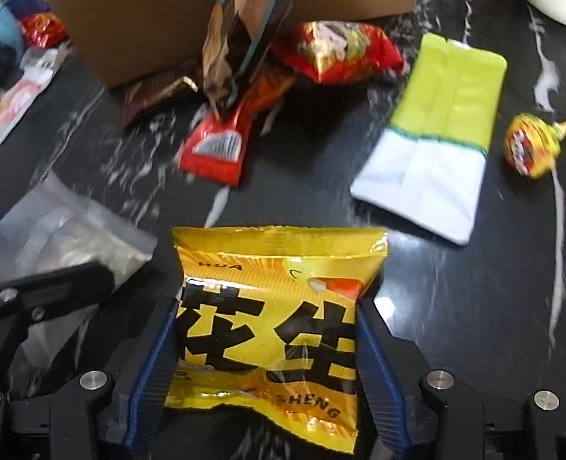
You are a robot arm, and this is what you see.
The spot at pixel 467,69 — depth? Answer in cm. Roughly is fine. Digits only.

18

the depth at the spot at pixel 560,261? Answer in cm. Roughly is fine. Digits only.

13

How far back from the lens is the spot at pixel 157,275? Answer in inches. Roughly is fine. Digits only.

6

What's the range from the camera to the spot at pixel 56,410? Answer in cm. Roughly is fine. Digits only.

6

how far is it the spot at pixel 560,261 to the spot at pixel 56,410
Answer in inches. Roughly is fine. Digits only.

7

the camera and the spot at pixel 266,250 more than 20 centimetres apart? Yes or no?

No

